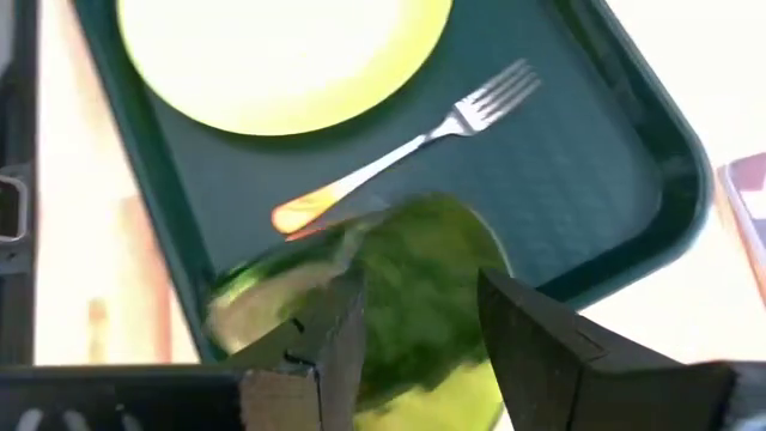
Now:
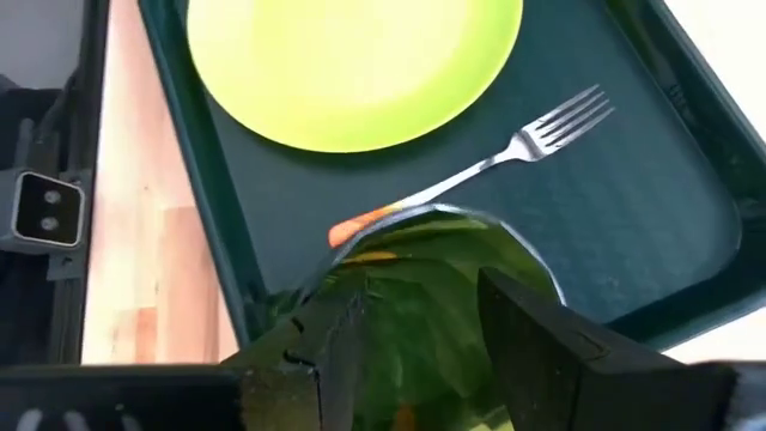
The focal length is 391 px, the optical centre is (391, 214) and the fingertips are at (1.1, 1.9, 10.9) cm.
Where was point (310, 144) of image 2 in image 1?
[252, 129]
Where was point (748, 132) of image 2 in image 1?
[666, 100]
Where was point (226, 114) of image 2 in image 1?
[168, 105]
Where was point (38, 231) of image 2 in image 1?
out of view
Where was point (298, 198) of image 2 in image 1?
[242, 182]
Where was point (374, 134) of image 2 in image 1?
[316, 115]
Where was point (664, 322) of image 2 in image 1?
[590, 281]
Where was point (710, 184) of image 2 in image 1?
[635, 151]
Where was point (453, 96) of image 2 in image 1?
[390, 75]
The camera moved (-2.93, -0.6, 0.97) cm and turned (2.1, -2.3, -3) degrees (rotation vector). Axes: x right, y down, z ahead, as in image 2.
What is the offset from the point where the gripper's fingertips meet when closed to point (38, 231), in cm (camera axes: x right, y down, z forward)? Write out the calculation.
In image 1: out of view, so can't triangulate
Depth by eye ≈ 24.1 cm
Right of the camera ≈ -22.1 cm
Down from the camera ≈ 1.1 cm
Offset = (right, down, depth) − fingertips = (-22.1, 1.1, 24.1) − (1.1, 1.9, 10.9) = (-23.2, -0.8, 13.2) cm
Would the fingertips close on that exact spot? no
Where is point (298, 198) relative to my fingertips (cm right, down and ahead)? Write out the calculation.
In image 1: (242, 182)
Lens distortion: small
Without the rotation = (242, 182) rotated by (-2.1, 2.3, 3) degrees = (262, 190)
Disparity in x = 262 − 298 = -36 px
Pixels from centre = 262 − 391 = -129 px
Depth = (focal length × move right − pixels from centre × move ahead) ÷ disparity = (391 × (-2.93) − (-129) × 0.97) ÷ (-36) = (-1145.63 − (-125.13)) ÷ (-36) = -1020.5 ÷ (-36) = 28.3 cm
Right of the camera = (x − centre x) × depth ÷ focal length = (298 − 391) × 28.3 ÷ 391 = -6.7 cm
Down from the camera = (y − centre y) × depth ÷ focal length = (198 − 214) × 28.3 ÷ 391 = -1.2 cm
Offset = (right, down, depth) − fingertips = (-6.7, -1.2, 28.3) − (1.1, 1.9, 10.9) = (-7.8, -3.1, 17.4) cm
Would the fingertips close on that exact spot? no
